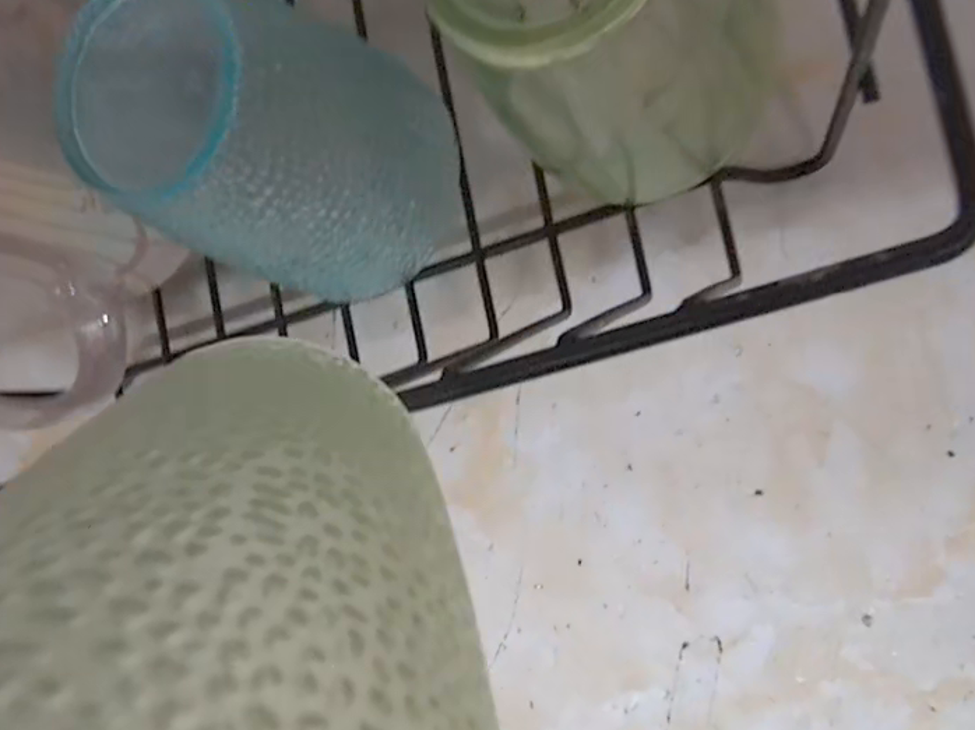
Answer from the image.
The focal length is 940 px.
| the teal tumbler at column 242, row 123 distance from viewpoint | 21.7 cm |
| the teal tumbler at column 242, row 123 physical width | 6.2 cm |
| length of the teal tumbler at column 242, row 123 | 12.1 cm |
